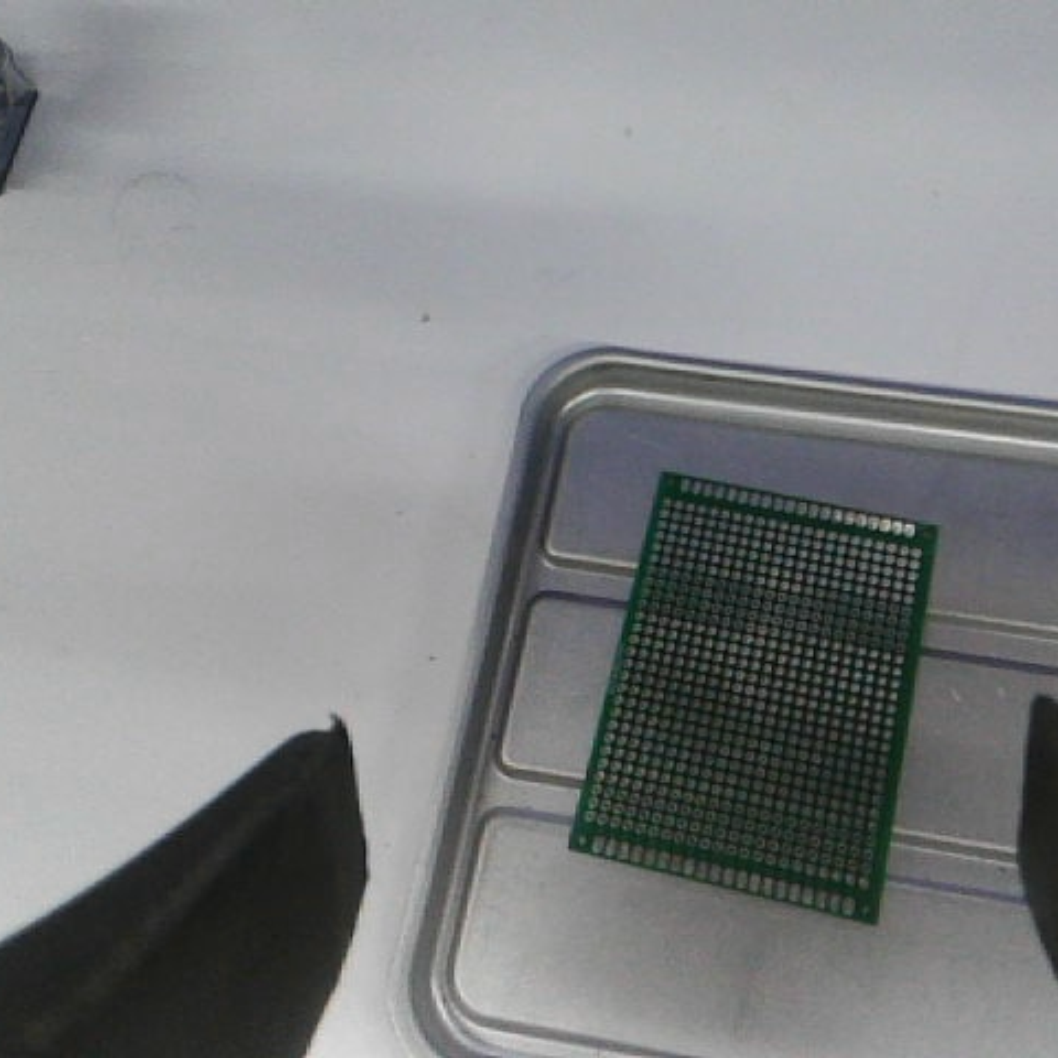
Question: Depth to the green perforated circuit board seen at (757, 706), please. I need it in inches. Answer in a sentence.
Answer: In camera coordinates, the green perforated circuit board seen at (757, 706) has a depth of 8.6 in.

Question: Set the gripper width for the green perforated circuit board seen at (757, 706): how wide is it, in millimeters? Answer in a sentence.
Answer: The real-world width of the green perforated circuit board seen at (757, 706) is close to 60 mm.

